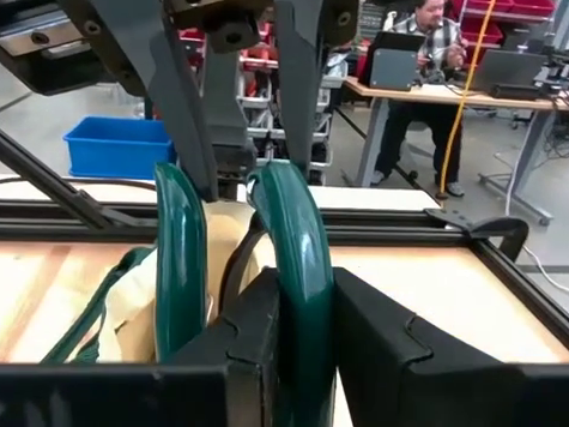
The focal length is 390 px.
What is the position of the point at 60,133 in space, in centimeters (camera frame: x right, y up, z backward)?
(-167.9, 59.7, -280.2)

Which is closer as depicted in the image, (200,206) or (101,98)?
(200,206)

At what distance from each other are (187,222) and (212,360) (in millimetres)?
59

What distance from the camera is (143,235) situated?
47.6 cm

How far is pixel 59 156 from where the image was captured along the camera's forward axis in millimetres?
2451

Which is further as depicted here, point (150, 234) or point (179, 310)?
point (150, 234)

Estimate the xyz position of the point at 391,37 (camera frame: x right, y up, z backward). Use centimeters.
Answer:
(51.0, 84.4, -189.1)

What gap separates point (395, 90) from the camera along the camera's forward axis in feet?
6.585

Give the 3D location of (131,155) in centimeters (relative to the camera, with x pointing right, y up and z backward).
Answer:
(-81.5, 30.8, -201.4)

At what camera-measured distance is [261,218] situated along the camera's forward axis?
0.345 ft

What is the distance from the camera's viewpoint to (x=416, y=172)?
2917 mm

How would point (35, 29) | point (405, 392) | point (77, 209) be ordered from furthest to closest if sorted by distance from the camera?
point (77, 209)
point (35, 29)
point (405, 392)

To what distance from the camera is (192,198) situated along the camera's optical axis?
0.372 ft

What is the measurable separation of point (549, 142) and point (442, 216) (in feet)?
9.534

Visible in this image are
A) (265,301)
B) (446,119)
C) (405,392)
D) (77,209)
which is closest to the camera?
(405,392)

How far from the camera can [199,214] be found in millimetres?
114

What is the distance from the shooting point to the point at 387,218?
0.581m

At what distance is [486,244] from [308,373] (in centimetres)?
54.3

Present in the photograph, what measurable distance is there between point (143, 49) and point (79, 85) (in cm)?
7.2

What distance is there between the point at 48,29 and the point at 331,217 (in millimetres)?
459

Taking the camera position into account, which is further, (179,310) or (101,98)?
(101,98)

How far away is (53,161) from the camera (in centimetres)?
239.1
